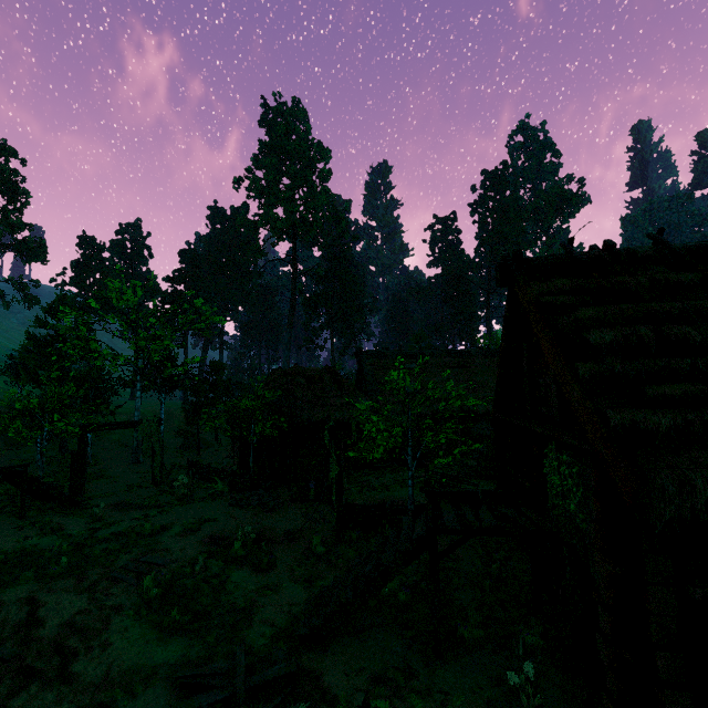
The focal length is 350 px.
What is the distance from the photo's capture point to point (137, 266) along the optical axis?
204ft

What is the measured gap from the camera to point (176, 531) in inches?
489

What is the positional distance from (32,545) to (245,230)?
5318 centimetres

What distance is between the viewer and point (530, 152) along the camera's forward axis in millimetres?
67500

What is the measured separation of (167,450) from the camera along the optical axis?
31203 millimetres

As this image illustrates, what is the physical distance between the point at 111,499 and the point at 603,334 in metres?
20.7

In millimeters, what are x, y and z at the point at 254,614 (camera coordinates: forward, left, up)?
(7566, 2116, -5568)

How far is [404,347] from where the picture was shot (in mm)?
68312

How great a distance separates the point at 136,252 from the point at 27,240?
51.3 feet

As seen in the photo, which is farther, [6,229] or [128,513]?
[6,229]

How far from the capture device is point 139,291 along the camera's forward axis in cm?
2769

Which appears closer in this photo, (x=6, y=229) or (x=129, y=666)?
(x=129, y=666)

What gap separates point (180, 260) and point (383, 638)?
197 ft

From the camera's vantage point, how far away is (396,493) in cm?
1608

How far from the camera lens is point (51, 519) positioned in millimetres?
13445

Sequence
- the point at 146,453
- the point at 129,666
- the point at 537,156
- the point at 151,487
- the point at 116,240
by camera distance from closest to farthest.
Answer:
the point at 129,666 → the point at 151,487 → the point at 146,453 → the point at 116,240 → the point at 537,156

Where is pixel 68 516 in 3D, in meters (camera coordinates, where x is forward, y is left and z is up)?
(14.31, 11.56, -6.55)

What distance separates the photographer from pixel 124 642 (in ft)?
22.8

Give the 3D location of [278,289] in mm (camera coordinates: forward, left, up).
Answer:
(75062, 16068, 13722)

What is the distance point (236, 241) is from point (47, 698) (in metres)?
65.4

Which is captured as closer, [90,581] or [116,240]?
[90,581]

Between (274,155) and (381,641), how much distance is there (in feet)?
211

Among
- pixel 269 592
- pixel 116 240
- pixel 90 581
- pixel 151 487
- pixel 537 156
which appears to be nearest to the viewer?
pixel 269 592
